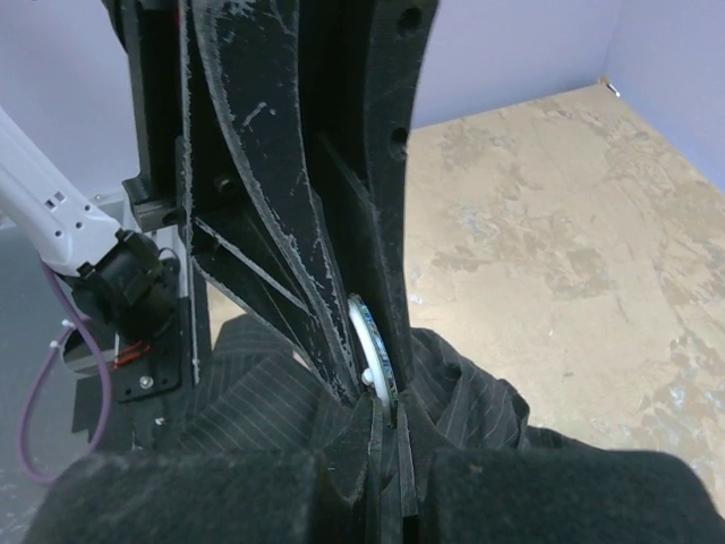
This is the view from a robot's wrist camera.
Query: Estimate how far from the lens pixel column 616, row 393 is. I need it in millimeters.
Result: 489 mm.
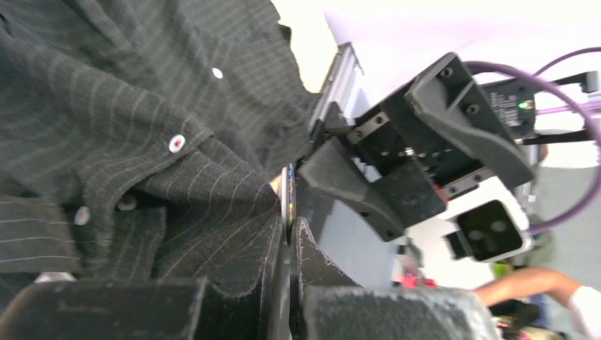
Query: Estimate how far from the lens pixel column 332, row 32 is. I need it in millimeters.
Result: 734 mm.
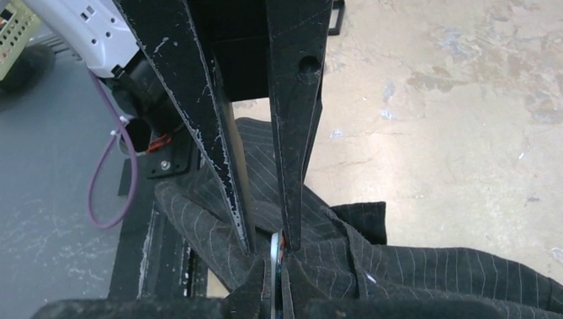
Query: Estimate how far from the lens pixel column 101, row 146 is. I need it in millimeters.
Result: 613 mm.
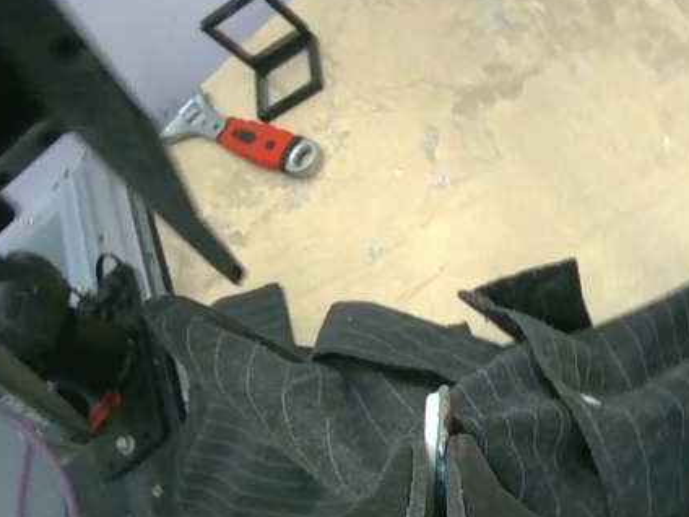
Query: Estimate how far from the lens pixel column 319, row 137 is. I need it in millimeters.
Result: 615 mm.
